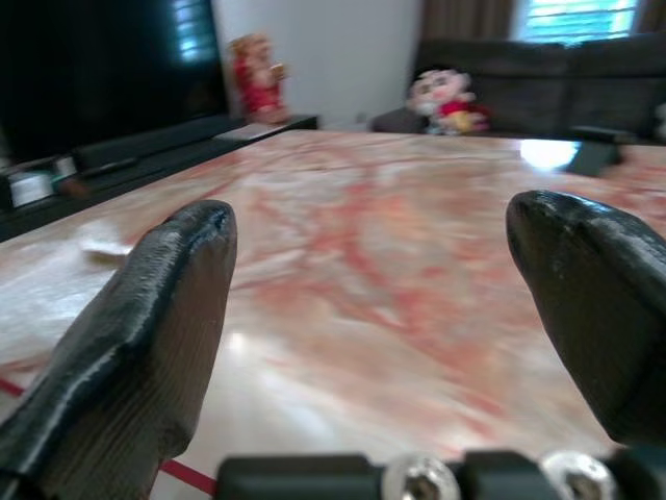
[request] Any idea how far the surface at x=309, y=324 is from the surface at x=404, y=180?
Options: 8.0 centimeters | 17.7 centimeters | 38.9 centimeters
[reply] 38.9 centimeters
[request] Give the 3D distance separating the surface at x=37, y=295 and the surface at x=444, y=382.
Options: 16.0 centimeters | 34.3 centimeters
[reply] 34.3 centimeters
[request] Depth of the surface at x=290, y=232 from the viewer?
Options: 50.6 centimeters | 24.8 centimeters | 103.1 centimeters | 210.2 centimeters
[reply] 50.6 centimeters
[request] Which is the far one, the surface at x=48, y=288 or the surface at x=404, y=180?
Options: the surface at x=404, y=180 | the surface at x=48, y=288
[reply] the surface at x=404, y=180
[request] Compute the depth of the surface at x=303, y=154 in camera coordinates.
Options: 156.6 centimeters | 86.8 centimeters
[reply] 86.8 centimeters
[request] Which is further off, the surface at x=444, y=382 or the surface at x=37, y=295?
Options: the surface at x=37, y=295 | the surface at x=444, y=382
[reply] the surface at x=37, y=295
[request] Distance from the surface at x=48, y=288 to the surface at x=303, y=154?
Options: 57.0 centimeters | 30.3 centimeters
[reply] 57.0 centimeters
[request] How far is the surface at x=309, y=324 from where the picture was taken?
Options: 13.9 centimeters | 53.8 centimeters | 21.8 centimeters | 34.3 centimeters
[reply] 34.3 centimeters
